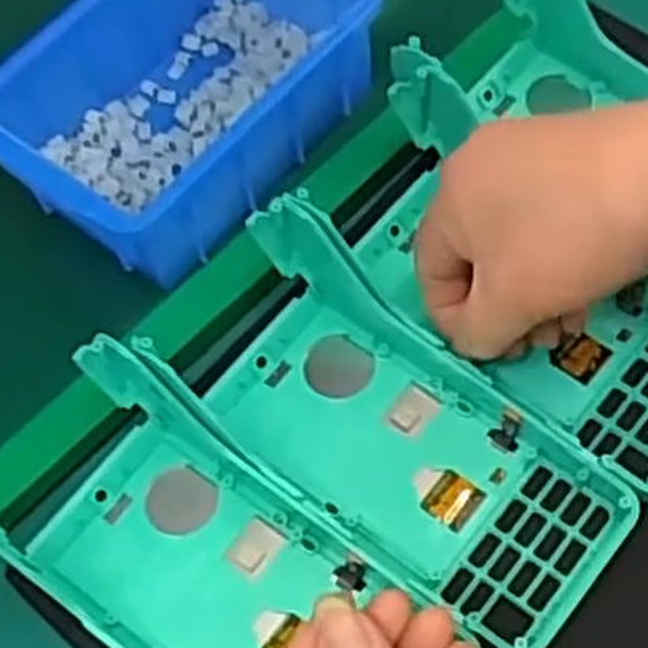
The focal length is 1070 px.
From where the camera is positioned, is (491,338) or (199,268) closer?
(491,338)

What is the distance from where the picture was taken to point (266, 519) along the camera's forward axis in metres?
0.38

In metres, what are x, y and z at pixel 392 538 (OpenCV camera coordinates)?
(0.024, 0.076, 0.373)

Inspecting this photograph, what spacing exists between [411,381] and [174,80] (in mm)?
175

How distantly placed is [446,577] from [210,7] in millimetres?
274

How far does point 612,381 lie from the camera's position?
1.300 feet

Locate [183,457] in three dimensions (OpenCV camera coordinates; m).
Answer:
(-0.052, 0.050, 0.396)

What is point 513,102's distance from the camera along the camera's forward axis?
1.502 ft

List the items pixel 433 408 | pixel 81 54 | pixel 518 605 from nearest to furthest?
1. pixel 518 605
2. pixel 433 408
3. pixel 81 54

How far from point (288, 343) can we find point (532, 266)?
0.382ft

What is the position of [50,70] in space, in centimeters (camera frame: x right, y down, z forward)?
(-11.1, -10.2, 45.2)

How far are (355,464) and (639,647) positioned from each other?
12.0 centimetres

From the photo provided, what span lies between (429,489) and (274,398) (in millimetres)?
67

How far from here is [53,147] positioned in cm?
45.5

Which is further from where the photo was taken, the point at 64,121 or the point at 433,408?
the point at 64,121

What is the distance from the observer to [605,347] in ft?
1.31

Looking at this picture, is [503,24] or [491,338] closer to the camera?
[491,338]

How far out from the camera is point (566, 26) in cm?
45.3

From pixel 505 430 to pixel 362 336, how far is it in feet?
0.22

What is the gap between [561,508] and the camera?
37.6cm

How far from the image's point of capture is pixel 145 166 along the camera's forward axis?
0.45 metres

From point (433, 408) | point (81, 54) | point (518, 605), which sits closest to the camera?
point (518, 605)

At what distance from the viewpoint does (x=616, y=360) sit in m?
0.40
